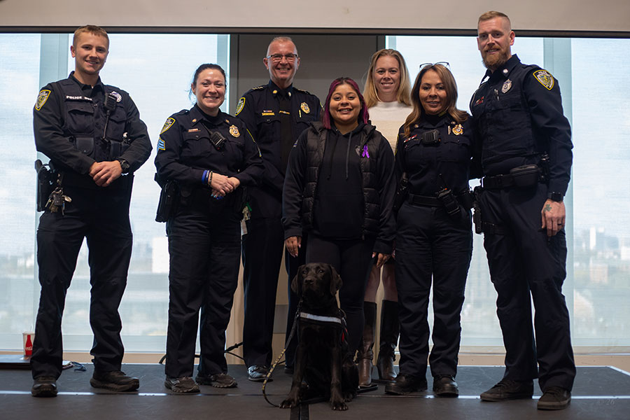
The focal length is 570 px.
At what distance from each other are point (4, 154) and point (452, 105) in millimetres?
3202

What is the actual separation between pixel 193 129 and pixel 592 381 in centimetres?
269

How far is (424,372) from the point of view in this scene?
3.00 metres

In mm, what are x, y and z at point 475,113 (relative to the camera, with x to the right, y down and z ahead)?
(848, -512, 3012)

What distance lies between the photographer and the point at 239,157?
3172 millimetres

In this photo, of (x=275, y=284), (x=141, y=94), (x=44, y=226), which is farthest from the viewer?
(x=141, y=94)

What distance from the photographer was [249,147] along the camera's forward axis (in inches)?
127

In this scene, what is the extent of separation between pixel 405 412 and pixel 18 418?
5.48 feet

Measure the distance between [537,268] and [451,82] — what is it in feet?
3.52

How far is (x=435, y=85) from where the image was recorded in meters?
3.05

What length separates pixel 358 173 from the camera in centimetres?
296

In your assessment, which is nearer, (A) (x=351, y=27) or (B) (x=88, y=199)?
(B) (x=88, y=199)

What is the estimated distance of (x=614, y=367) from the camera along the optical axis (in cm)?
372

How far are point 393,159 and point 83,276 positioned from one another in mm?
2511

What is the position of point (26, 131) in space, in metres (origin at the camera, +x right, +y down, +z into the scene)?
(-2.11, -0.58, 4.17)

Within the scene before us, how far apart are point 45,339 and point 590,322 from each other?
365 cm

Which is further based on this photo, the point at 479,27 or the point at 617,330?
the point at 617,330

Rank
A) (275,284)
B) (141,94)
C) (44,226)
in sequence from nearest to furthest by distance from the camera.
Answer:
(44,226) → (275,284) → (141,94)

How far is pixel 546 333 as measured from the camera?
2736 millimetres

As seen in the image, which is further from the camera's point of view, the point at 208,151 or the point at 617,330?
the point at 617,330

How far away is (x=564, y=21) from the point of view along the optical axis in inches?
155

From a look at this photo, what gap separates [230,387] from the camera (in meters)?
3.05

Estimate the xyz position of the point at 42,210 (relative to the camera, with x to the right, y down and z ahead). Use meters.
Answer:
(-1.38, 0.00, 2.89)
